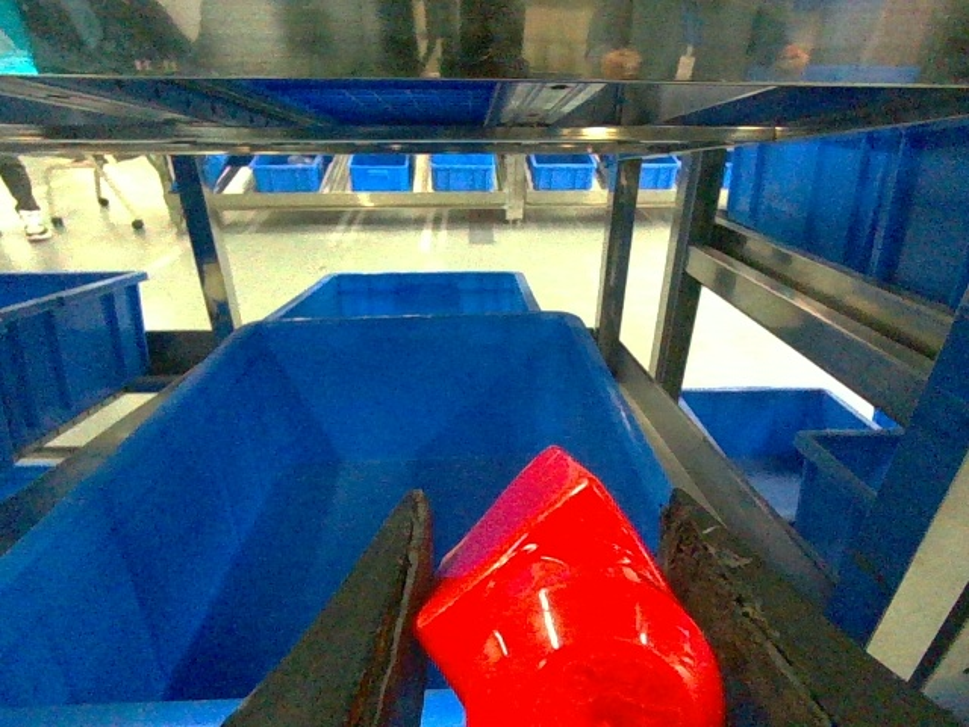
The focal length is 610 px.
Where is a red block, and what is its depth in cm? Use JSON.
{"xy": [568, 621], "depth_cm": 7.0}
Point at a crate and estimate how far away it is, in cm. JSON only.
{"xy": [274, 485], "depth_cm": 61.1}
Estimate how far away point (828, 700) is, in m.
0.06
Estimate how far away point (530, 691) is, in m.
0.07
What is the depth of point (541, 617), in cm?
7.1
